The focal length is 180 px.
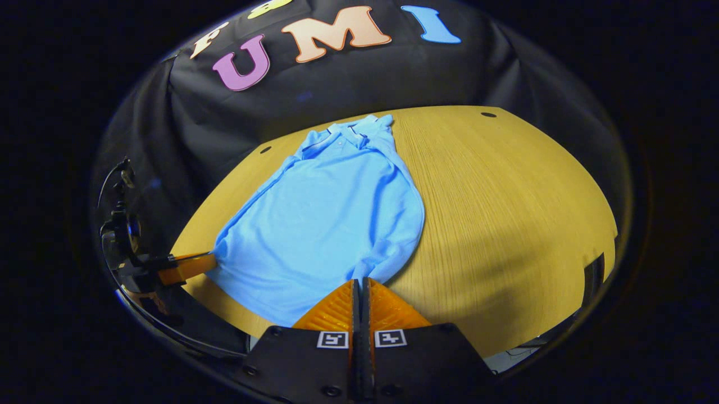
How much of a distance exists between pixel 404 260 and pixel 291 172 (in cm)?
32.2

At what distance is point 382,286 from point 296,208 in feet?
0.690

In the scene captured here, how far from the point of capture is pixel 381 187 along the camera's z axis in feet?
0.874

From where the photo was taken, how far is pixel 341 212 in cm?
25.4

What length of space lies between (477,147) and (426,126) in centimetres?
16.8

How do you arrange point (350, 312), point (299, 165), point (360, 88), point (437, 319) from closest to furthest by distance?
1. point (350, 312)
2. point (437, 319)
3. point (299, 165)
4. point (360, 88)

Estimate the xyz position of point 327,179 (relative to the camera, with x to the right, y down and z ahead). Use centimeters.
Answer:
(-6.0, -5.6, 32.2)

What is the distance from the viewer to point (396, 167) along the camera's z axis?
0.287 meters

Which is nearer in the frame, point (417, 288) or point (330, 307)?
point (330, 307)

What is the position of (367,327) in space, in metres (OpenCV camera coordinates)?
(0.004, 0.077, 0.079)

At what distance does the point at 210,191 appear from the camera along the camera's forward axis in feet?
2.344

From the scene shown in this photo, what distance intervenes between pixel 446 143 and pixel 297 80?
57.3 cm

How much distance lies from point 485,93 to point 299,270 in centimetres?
89.2

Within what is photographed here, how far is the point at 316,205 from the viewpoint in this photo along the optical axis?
278 millimetres

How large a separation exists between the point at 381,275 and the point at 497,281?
12.4cm

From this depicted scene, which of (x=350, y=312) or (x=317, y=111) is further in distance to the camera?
(x=317, y=111)

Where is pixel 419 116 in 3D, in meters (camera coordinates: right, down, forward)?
(0.188, -0.321, 0.477)

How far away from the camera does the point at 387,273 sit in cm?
16.0

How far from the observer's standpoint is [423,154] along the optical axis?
12.27 inches

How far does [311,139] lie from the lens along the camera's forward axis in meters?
0.486

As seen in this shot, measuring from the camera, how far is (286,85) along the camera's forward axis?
0.482m

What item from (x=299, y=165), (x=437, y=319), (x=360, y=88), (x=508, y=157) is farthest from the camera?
(x=360, y=88)

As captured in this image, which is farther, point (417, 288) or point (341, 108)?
point (341, 108)
